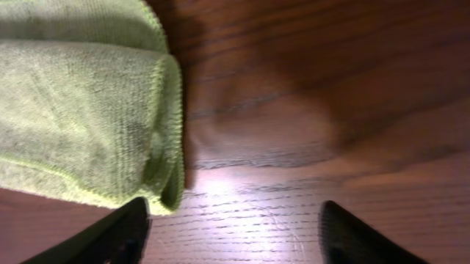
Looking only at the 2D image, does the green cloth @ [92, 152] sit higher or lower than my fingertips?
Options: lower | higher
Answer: higher
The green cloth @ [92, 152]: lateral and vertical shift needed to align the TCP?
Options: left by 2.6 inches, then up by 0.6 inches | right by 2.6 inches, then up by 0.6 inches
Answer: left by 2.6 inches, then up by 0.6 inches
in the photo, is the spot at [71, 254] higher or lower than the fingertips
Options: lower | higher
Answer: lower
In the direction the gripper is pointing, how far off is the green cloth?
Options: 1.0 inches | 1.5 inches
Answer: 1.0 inches
